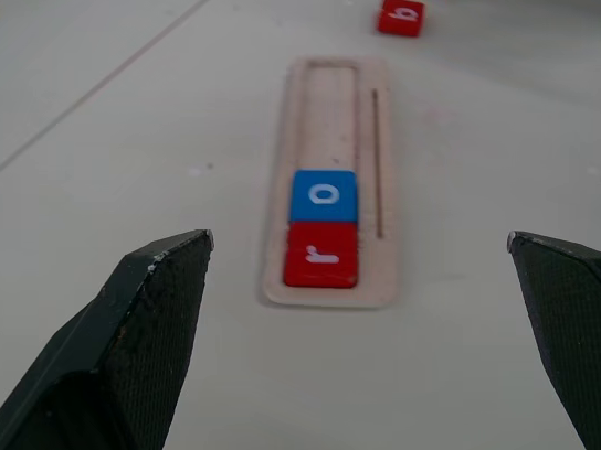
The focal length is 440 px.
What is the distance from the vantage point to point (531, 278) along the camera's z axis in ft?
0.294

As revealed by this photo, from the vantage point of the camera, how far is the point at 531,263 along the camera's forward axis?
90mm

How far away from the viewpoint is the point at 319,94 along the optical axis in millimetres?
245

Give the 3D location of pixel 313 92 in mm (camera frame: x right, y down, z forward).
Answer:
(7, -76, 247)

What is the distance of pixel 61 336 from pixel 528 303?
0.290ft

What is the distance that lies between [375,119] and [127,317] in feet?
0.648

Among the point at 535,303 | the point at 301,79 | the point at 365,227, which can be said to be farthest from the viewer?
the point at 301,79

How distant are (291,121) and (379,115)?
4.9 cm

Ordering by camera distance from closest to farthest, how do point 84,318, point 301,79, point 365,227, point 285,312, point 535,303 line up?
1. point 84,318
2. point 535,303
3. point 285,312
4. point 365,227
5. point 301,79

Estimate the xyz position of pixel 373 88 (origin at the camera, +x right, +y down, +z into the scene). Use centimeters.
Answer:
(4.2, -7.9, 24.8)

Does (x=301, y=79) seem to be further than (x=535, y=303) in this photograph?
Yes

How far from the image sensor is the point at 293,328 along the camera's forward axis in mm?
169

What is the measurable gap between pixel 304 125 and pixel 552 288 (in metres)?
0.171

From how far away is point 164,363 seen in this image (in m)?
0.074

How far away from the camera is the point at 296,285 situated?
18.0cm

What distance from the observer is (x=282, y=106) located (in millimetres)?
240

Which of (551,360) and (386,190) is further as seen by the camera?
(386,190)

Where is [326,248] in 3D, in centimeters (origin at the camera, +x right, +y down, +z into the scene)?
(1.1, 1.0, 18.9)

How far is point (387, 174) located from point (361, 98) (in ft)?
0.184

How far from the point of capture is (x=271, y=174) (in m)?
0.212

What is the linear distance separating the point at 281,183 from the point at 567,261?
147 mm

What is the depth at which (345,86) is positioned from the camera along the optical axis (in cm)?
24.9

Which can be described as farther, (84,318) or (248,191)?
(248,191)
